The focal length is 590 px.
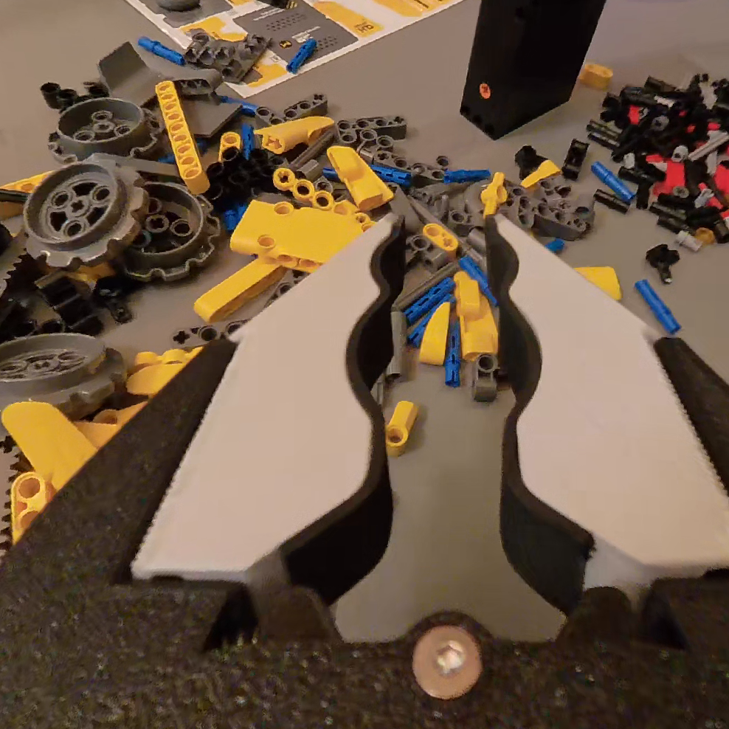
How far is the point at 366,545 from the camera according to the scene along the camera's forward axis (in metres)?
0.077

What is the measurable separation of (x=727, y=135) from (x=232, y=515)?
296mm

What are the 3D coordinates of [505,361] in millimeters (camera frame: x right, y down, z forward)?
(27, -1, 108)

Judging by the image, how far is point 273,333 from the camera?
0.100m

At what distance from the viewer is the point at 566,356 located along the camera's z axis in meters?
0.089

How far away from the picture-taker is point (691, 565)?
0.063 metres

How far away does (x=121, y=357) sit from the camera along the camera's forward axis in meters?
0.192

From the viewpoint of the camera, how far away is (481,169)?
0.784ft

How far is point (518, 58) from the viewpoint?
8.68 inches

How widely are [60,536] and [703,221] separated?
248 mm

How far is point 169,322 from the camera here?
0.210m

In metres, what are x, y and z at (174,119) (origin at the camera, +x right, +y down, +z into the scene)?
(-0.074, -0.100, 0.242)

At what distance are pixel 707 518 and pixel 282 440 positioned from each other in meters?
0.053

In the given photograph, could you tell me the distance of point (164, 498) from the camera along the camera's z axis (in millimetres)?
77

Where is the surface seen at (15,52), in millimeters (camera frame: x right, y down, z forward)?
(-153, -142, 276)
